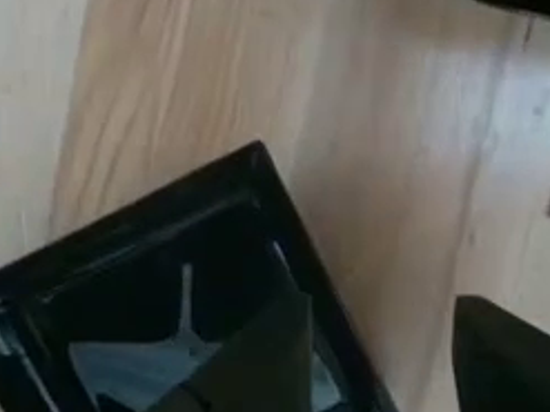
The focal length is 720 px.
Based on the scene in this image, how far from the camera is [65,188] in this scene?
0.456ft

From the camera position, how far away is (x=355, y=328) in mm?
135

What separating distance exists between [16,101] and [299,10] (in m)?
0.06

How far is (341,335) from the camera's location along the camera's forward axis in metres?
0.13

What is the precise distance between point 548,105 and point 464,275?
36 mm

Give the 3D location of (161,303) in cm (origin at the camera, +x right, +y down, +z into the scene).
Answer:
(-2.1, 1.8, 13.5)

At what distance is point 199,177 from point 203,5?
0.104 feet

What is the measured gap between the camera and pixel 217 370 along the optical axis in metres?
0.08

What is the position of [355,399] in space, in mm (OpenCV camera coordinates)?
(15, 36, 135)

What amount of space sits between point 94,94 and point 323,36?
4.4 centimetres

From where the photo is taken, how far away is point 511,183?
0.13 meters

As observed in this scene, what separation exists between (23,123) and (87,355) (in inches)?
1.77

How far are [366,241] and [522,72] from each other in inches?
1.69

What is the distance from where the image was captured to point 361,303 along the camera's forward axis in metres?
0.14

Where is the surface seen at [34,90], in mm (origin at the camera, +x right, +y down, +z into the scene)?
(-45, -22, 137)

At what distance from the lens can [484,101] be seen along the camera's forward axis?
13.2cm

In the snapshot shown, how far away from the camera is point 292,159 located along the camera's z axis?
136 mm

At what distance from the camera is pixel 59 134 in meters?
0.14
